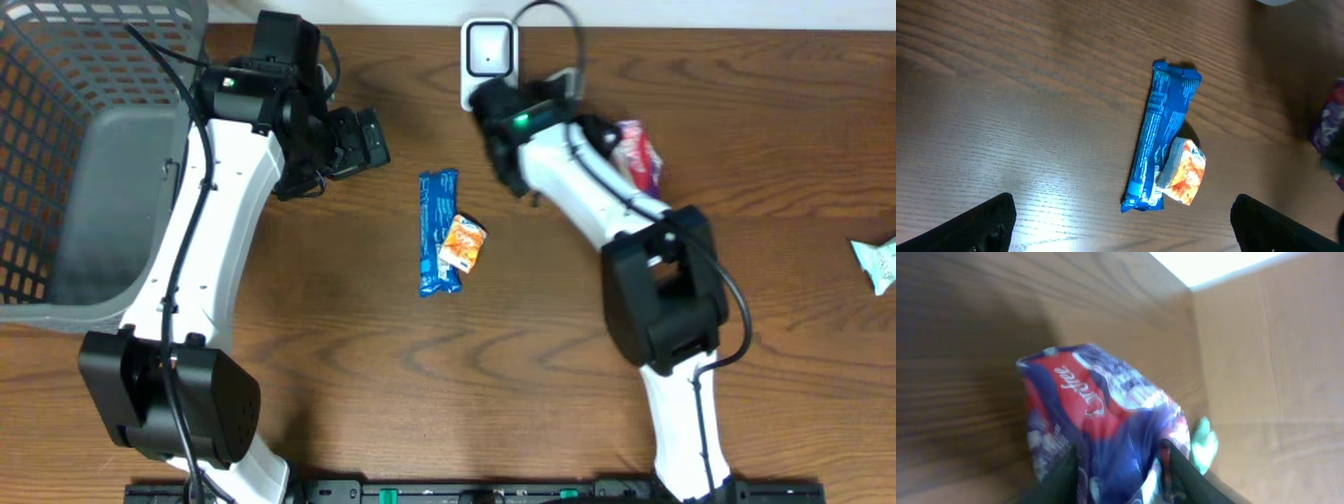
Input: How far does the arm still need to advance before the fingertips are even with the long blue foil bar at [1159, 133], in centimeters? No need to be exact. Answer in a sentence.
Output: In the gripper's forward direction, the gap from the tips to the long blue foil bar at [1159, 133] measures 18 centimeters.
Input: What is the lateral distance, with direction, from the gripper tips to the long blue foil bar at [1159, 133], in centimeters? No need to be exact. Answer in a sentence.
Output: In the left-right direction, the long blue foil bar at [1159, 133] is displaced from the claw by 5 centimeters right.
